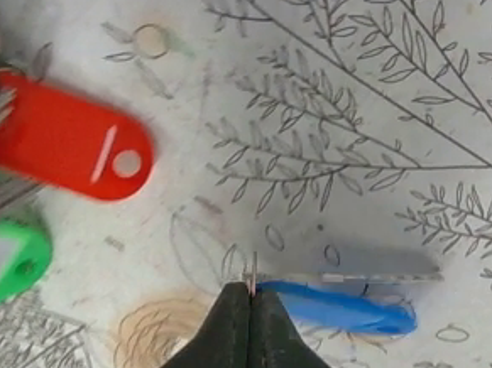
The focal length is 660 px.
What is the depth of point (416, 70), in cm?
14.9
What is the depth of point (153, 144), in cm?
16.4
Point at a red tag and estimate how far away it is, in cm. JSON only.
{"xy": [76, 144], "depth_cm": 15.7}
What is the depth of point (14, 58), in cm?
15.9
